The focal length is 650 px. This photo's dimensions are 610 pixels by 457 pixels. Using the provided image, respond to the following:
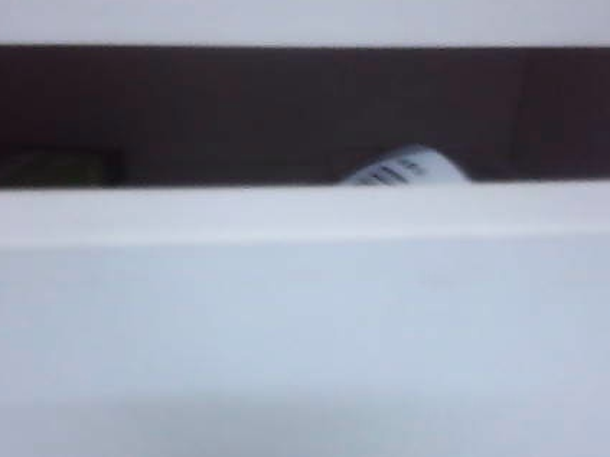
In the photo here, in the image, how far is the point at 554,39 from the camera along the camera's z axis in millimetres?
208

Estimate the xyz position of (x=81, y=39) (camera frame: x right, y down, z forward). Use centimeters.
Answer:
(-6.5, -5.5, 19.7)

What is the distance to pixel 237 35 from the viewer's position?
0.200m

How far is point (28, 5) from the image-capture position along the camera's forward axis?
0.193 metres

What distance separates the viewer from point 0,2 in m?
0.193

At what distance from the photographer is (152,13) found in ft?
0.644

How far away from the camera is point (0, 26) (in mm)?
195

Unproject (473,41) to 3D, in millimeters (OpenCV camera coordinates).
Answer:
(52, -58, 206)

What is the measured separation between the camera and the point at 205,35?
199mm

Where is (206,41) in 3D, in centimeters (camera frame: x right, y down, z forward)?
(-2.9, -5.5, 20.0)

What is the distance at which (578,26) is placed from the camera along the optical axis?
0.681 ft

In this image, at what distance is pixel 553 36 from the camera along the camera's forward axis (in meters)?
0.208
